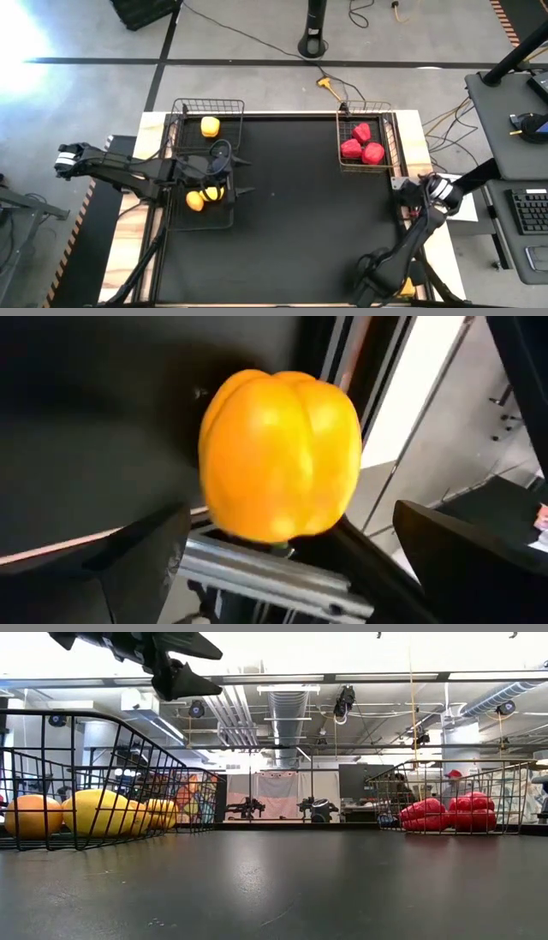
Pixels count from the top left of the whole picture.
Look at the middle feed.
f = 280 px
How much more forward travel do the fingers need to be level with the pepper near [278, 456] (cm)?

Roughly 1.3 cm.

